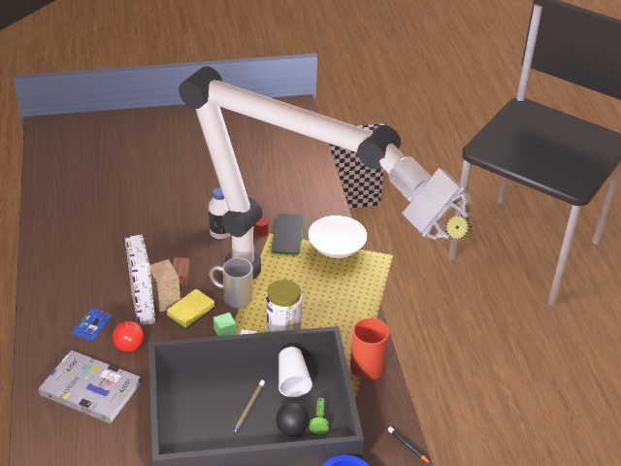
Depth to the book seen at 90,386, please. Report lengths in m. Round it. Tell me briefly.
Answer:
Roughly 2.1 m from the viewpoint.
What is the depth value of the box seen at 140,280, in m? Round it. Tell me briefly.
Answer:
I'd estimate 2.2 m.
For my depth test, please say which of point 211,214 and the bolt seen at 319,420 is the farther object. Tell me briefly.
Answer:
The more distant is point 211,214.
